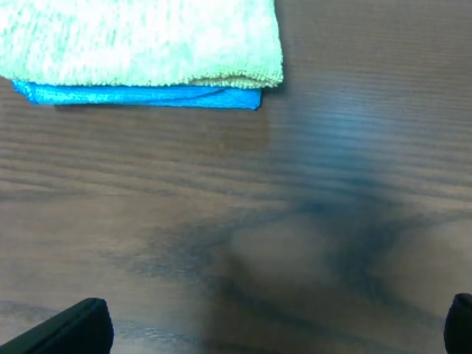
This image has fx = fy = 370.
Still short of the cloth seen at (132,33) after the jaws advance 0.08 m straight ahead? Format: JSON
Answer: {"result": true}
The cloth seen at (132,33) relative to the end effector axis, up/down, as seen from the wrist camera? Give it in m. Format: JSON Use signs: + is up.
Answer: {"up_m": 0.058}
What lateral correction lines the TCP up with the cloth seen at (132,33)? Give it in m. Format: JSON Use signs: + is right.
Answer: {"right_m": -0.079}
